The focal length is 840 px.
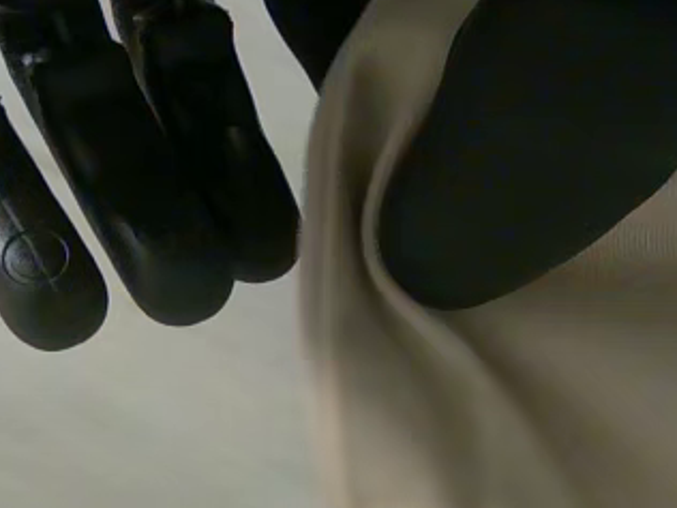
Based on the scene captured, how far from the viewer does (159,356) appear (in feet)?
1.906

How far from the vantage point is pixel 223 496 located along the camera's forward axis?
548mm

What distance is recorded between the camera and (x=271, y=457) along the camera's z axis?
555 mm

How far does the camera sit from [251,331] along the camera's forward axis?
22.99 inches

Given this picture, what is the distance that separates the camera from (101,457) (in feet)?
1.833

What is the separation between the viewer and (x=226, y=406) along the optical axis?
1.864ft

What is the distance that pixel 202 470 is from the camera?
55.4cm

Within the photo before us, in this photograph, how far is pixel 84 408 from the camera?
0.570 m

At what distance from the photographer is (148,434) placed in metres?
0.563
